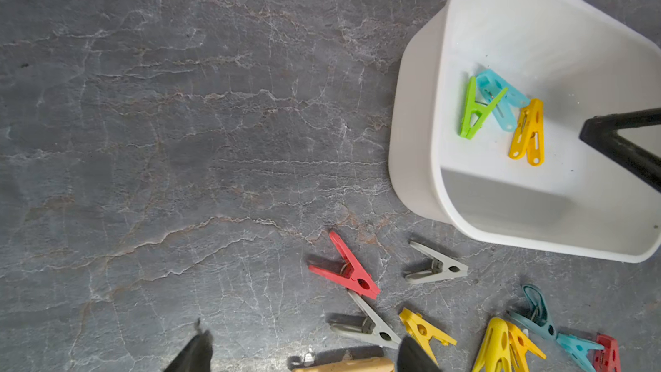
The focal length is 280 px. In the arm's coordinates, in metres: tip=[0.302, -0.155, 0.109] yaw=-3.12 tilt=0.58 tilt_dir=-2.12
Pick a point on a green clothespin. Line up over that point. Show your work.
Green clothespin: pixel (474, 107)
Spot straight below the gripper: (251, 271)
Gap right in the image ≈ 0.179 m
Gap up in the image ≈ 0.115 m
Image right, in the arm's axes = (cos(yaw), sin(yaw)) = (cos(-3.12), sin(-3.12)) = (-1.000, -0.022)
Image up, in the arm's axes = (-sin(yaw), cos(yaw)) = (0.022, -1.000)
Move = gap right × image right + gap up × image up = 0.179 × (-1.000, -0.022) + 0.115 × (0.022, -1.000) = (-0.176, -0.119) m
Goal = tip + move = (0.302, -0.155) + (-0.176, -0.119) = (0.126, -0.274) m
Length of the move = √((-0.176)² + (-0.119)²) = 0.212 m
Lined up before moving (within 0.02 m)? 0.212 ≥ 0.02, so no
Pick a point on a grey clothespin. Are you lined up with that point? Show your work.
Grey clothespin: pixel (374, 331)
Spot straight below the gripper: (251, 271)
Gap right in the image ≈ 0.086 m
Gap up in the image ≈ -0.045 m
Image right, in the arm's axes = (cos(yaw), sin(yaw)) = (cos(-3.12), sin(-3.12)) = (-1.000, -0.022)
Image up, in the arm's axes = (-sin(yaw), cos(yaw)) = (0.022, -1.000)
Move = gap right × image right + gap up × image up = 0.086 × (-1.000, -0.022) + (-0.045) × (0.022, -1.000) = (-0.087, 0.043) m
Goal = tip + move = (0.302, -0.155) + (-0.087, 0.043) = (0.215, -0.112) m
Length of the move = √((-0.087)² + 0.043²) = 0.097 m
Lined up (within 0.02 m)? 0.097 ≥ 0.02, so no
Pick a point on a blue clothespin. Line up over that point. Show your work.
Blue clothespin: pixel (490, 81)
Spot straight below the gripper: (251, 271)
Gap right in the image ≈ 0.195 m
Gap up in the image ≈ 0.136 m
Image right, in the arm's axes = (cos(yaw), sin(yaw)) = (cos(-3.12), sin(-3.12)) = (-1.000, -0.022)
Image up, in the arm's axes = (-sin(yaw), cos(yaw)) = (0.022, -1.000)
Move = gap right × image right + gap up × image up = 0.195 × (-1.000, -0.022) + 0.136 × (0.022, -1.000) = (-0.192, -0.140) m
Goal = tip + move = (0.302, -0.155) + (-0.192, -0.140) = (0.110, -0.295) m
Length of the move = √((-0.192)² + (-0.140)²) = 0.238 m
Lined up before moving (within 0.02 m)? 0.238 ≥ 0.02, so no
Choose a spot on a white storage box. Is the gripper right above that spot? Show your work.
White storage box: pixel (512, 26)
Spot straight below the gripper: (251, 271)
Gap right in the image ≈ 0.205 m
Gap up in the image ≈ 0.176 m
Image right, in the arm's axes = (cos(yaw), sin(yaw)) = (cos(-3.12), sin(-3.12)) = (-1.000, -0.022)
Image up, in the arm's axes = (-sin(yaw), cos(yaw)) = (0.022, -1.000)
Move = gap right × image right + gap up × image up = 0.205 × (-1.000, -0.022) + 0.176 × (0.022, -1.000) = (-0.201, -0.181) m
Goal = tip + move = (0.302, -0.155) + (-0.201, -0.181) = (0.101, -0.336) m
Length of the move = √((-0.201)² + (-0.181)²) = 0.270 m
Lined up (within 0.02 m)? 0.270 ≥ 0.02, so no
